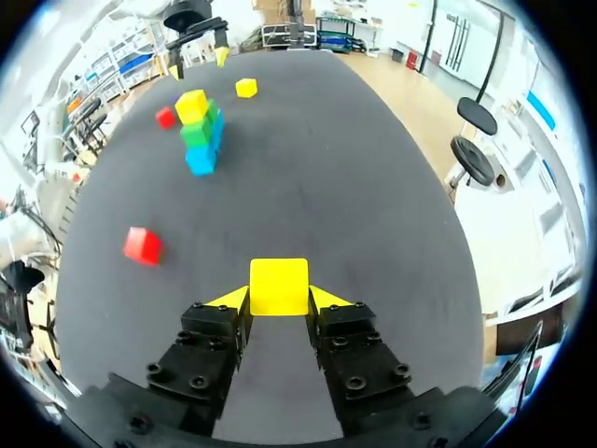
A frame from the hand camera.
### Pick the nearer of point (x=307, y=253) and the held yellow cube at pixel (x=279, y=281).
held yellow cube at pixel (x=279, y=281)

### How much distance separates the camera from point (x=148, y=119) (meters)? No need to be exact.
0.34

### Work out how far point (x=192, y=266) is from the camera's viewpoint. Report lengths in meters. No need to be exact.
0.19

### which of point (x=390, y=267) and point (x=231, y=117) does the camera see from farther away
point (x=231, y=117)

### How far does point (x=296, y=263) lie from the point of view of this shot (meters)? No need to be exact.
0.11

